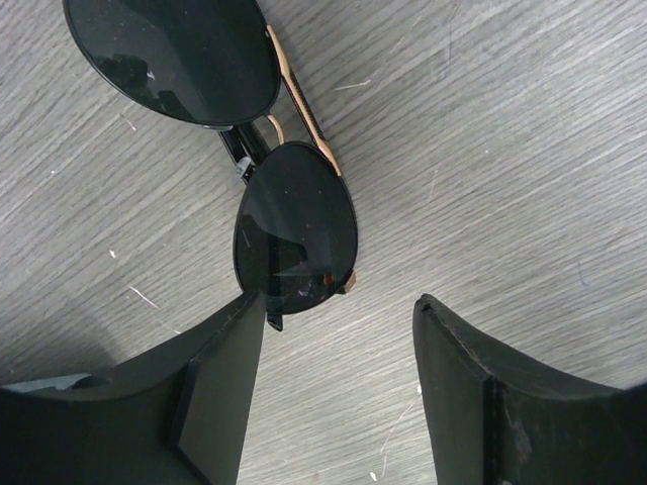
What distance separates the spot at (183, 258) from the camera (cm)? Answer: 19.8 cm
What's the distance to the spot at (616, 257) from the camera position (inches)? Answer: 6.8 in
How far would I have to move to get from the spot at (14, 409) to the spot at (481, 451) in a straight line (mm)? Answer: 68 mm
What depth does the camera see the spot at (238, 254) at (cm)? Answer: 16.5 cm
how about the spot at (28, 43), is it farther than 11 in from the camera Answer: No
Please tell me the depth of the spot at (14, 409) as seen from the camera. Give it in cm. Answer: 4.3 cm
